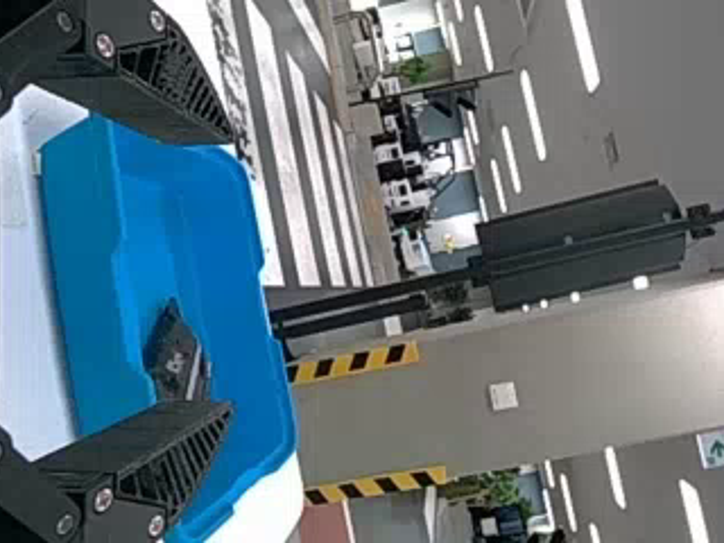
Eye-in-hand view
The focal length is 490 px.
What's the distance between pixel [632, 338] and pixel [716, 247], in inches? roughly 46.4 in
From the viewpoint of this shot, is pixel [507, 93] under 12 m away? yes
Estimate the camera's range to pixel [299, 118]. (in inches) roughly 175.6 in
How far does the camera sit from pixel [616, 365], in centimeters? roughly 230.7 cm
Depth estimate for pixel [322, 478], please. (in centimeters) roughly 255.3 cm
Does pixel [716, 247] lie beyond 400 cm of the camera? no
